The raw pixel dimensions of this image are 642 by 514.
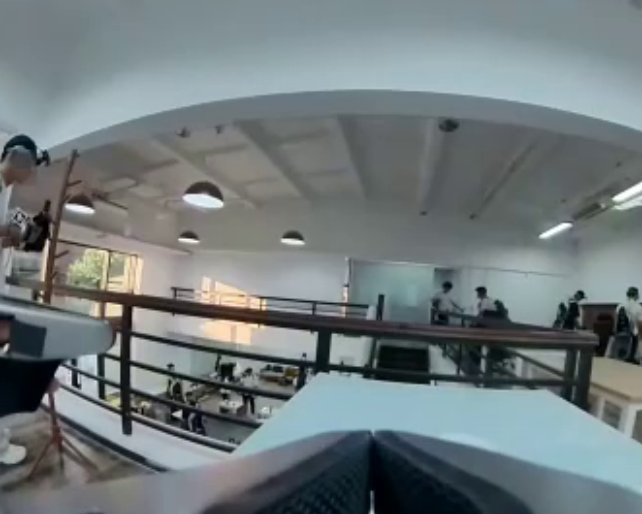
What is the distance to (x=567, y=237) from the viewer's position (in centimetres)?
443.2

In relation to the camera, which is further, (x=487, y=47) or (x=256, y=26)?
(x=256, y=26)

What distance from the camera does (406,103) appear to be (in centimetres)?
144.5

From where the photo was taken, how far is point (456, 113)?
4.634 feet

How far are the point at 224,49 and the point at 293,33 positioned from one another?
47.8 centimetres

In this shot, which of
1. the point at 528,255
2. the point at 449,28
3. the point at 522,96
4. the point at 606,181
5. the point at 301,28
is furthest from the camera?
the point at 528,255

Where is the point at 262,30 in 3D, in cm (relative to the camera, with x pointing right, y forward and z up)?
(-41.9, 169.5, 147.1)

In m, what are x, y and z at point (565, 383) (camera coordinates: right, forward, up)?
(1.160, 1.030, -0.596)

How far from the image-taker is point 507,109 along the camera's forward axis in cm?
126.5

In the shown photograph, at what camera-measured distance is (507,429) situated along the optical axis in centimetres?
61.6

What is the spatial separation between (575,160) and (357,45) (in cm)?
390.0

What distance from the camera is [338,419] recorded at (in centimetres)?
71.5

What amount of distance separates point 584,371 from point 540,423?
67.3 centimetres

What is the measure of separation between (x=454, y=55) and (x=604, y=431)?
5.947 ft

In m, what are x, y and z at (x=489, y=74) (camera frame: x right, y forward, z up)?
(0.841, 1.264, 0.987)

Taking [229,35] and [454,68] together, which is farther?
[229,35]

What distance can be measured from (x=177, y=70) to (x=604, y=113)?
2.622 meters

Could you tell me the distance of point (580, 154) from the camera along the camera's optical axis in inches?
122.07

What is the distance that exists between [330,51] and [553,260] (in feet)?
17.495

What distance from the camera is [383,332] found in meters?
1.243

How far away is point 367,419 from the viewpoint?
28.29 inches

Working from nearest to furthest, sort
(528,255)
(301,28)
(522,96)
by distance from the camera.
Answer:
(522,96) < (301,28) < (528,255)

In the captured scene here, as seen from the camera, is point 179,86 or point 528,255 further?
point 528,255
